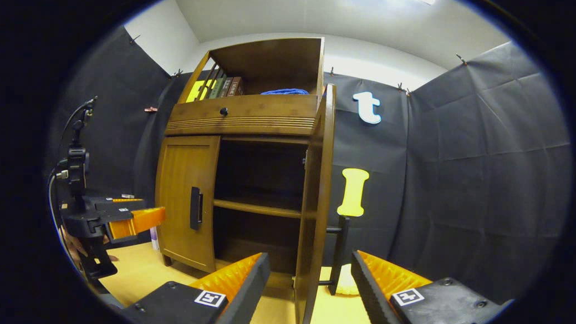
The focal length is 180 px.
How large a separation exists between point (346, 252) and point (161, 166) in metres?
1.121

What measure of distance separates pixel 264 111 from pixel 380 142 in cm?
81.5

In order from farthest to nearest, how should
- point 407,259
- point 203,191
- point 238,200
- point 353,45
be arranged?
point 353,45 > point 407,259 > point 238,200 > point 203,191

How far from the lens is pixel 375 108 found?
3.467 ft

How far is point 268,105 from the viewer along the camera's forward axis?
52.2 cm

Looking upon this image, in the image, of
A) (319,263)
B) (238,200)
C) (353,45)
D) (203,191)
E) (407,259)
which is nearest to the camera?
(319,263)

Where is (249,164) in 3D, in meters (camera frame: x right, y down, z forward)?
(-0.195, 0.012, 0.877)

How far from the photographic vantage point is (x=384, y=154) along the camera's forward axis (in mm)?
996

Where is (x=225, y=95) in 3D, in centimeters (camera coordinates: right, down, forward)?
(-33.1, -39.3, 83.3)

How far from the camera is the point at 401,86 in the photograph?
111.4cm

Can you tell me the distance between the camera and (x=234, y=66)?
86.8cm

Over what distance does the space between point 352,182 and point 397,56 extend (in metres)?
1.755

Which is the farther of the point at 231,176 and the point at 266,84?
the point at 266,84

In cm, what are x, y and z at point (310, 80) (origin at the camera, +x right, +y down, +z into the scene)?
(11.7, -55.2, 94.6)

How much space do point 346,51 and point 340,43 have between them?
0.185m

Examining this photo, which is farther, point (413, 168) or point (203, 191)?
point (413, 168)

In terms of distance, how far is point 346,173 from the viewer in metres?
1.006

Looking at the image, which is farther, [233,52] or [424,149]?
[424,149]

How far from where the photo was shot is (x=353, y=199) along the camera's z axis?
980 mm

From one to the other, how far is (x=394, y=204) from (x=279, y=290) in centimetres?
88.4

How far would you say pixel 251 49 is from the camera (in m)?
0.717

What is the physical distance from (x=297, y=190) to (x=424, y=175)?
738 mm

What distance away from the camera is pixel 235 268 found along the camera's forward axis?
4.20 inches
